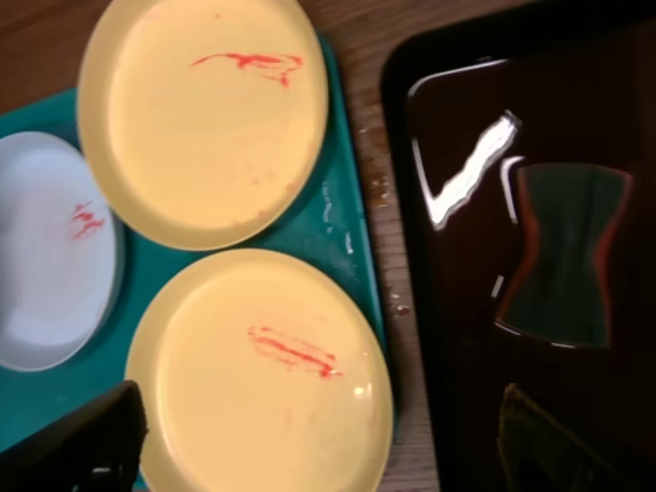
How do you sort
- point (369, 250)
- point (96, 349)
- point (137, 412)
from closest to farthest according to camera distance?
point (137, 412) → point (369, 250) → point (96, 349)

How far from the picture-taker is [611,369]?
0.771 ft

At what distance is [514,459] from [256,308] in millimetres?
220

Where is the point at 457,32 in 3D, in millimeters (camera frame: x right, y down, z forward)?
(66, -109, 226)

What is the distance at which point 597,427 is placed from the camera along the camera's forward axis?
0.778 feet

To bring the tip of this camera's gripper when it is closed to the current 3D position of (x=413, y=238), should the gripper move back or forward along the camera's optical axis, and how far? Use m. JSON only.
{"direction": "forward", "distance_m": 0.160}

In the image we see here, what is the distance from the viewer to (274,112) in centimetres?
28.5

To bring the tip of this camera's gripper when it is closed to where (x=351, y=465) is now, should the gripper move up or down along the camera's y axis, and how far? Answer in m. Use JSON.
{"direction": "down", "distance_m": 0.097}

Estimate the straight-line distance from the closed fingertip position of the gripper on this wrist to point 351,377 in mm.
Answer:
180

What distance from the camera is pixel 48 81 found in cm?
36.5

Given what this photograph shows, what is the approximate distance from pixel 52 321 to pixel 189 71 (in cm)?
22.9

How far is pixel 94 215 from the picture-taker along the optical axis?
0.338m

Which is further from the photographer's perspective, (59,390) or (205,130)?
(59,390)

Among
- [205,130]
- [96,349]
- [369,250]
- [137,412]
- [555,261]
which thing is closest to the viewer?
[137,412]

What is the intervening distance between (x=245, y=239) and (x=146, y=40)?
0.156m

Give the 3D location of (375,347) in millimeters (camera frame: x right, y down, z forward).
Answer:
(27, 58, 256)

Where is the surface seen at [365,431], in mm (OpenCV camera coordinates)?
(22, 110, 264)

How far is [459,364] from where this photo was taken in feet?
0.843

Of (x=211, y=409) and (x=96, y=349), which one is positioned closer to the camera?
(x=211, y=409)

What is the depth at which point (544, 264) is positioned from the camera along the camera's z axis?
0.755ft

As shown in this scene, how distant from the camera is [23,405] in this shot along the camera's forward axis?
368 millimetres

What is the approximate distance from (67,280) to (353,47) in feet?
0.920

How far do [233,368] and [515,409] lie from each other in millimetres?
236

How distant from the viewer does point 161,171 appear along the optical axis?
0.315 metres

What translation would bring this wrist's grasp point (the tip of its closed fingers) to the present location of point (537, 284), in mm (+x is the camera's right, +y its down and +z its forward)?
(111, -14, 136)

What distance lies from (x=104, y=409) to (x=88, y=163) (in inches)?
11.08
